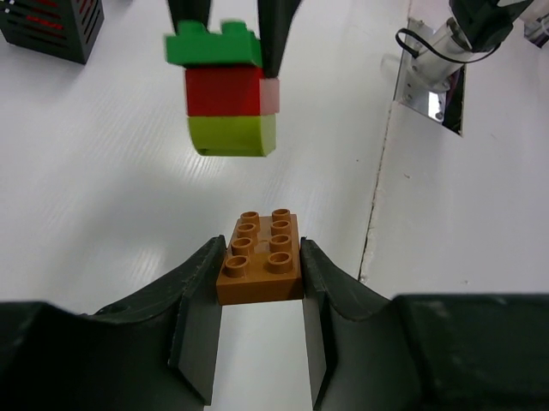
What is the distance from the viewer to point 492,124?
572 millimetres

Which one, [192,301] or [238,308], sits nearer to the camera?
[192,301]

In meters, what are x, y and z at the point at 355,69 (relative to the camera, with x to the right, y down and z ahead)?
(0.118, -0.207, 0.509)

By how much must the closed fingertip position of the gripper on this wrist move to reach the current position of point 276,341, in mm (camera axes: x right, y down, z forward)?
(6, 119, 190)

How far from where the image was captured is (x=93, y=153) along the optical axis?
341mm

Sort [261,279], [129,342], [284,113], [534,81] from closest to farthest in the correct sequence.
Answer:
1. [129,342]
2. [261,279]
3. [284,113]
4. [534,81]

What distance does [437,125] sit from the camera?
52.4 cm

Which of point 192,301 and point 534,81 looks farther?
point 534,81

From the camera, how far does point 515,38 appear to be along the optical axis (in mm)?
696

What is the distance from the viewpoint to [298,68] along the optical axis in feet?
1.55

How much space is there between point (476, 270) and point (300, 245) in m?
0.41

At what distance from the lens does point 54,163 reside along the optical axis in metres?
0.33

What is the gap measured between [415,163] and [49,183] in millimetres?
449

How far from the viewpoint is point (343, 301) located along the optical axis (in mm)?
79

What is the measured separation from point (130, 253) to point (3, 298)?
10.3cm

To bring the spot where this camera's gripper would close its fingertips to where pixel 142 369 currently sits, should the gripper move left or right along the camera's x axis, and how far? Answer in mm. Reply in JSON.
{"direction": "left", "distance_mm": 17}

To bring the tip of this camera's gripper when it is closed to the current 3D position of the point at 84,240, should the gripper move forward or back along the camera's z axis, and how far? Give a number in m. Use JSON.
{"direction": "forward", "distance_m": 0.163}

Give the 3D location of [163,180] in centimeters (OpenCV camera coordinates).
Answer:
(-12.1, -2.7, 35.6)

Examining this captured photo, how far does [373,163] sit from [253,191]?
0.18 meters

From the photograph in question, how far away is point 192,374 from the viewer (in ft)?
0.29

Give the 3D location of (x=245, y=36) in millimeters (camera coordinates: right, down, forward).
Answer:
(-11, -59, 116)

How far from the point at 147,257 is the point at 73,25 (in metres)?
0.23

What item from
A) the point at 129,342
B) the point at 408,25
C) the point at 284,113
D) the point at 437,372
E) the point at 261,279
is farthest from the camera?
the point at 408,25

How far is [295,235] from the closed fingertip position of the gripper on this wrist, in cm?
1.6

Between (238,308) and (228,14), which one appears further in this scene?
(228,14)

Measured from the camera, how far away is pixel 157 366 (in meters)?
0.06

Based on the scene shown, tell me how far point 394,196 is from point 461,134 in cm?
19.3
